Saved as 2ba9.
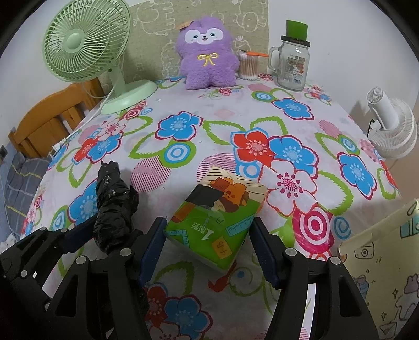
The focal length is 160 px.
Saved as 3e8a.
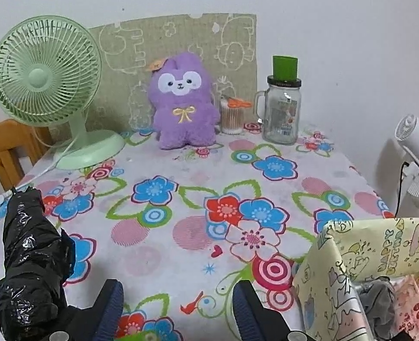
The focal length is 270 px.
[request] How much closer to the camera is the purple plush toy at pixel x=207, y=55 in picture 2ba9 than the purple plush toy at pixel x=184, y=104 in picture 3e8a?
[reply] 25.4 cm
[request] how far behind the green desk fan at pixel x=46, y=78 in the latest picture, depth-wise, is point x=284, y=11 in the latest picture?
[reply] 17.9 cm
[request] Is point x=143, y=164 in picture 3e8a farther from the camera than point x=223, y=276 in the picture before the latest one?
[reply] yes
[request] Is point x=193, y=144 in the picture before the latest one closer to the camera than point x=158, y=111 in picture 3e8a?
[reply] yes
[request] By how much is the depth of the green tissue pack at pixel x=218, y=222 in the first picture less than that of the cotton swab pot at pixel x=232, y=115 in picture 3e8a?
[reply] 48.2 cm
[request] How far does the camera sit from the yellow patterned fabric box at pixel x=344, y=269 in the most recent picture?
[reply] 15.7 cm
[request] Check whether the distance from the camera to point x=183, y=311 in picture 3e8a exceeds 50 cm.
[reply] no
